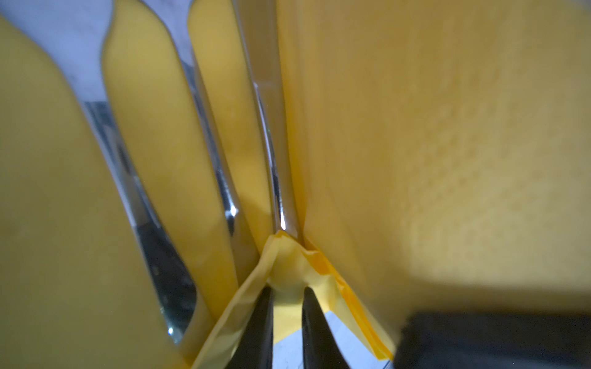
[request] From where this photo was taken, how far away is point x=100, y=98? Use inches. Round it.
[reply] approx. 2 inches
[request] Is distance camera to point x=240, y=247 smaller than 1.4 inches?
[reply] no
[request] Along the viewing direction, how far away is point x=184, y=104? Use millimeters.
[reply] approx. 63 millimeters
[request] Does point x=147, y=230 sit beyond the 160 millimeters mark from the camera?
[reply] no
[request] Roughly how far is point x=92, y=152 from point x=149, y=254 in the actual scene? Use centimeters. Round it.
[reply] approx. 3 centimeters
